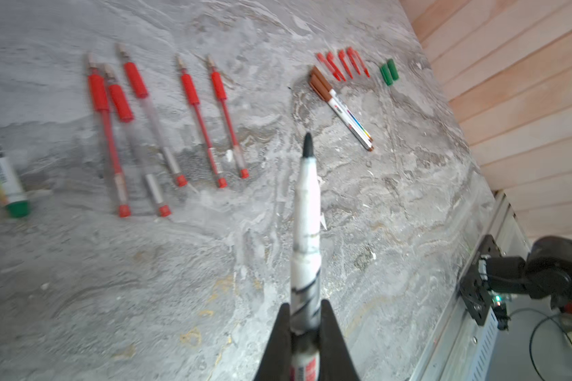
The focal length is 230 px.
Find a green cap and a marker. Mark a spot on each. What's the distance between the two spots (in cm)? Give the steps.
Green cap: at (391, 63), depth ≈ 47.3 cm
Marker: at (305, 259), depth ≈ 7.7 cm
Offset across the image ≈ 31.1 cm
Depth offset = 47.3 - 7.7 = 39.6 cm
Total distance = sqrt(offset across the image^2 + depth offset^2) = sqrt(31.1^2 + 39.6^2) = 50.4 cm
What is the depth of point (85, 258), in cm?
16.5
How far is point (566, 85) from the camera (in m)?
0.515
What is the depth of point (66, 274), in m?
0.158
